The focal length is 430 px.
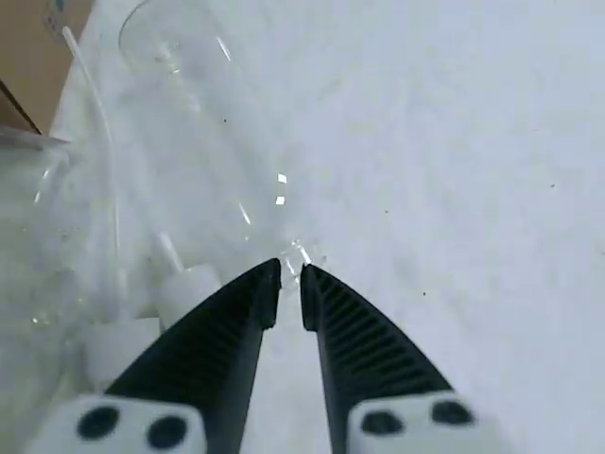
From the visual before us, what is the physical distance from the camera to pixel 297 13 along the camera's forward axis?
22.1 centimetres

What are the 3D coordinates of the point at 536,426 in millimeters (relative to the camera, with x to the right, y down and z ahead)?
(88, 78, 167)

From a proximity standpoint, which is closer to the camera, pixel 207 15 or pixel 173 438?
pixel 173 438

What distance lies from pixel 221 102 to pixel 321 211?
6.8 cm

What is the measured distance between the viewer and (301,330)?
16.5cm

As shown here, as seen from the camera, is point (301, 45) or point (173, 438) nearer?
point (173, 438)

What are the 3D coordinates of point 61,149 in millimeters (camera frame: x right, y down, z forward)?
(-101, -31, 173)

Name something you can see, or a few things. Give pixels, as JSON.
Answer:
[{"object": "clear topless bottle", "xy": [199, 142]}]

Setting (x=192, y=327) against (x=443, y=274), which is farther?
(x=443, y=274)

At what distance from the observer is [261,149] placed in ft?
0.619

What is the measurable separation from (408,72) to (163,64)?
12.0 cm

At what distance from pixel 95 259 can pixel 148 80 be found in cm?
8.4

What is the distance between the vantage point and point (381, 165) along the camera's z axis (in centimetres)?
19.6

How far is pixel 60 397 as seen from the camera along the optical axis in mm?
143

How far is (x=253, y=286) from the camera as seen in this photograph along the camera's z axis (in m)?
0.125

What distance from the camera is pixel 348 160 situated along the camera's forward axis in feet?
0.637

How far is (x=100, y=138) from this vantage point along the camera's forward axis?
0.177 meters

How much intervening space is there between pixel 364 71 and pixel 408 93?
0.081 ft
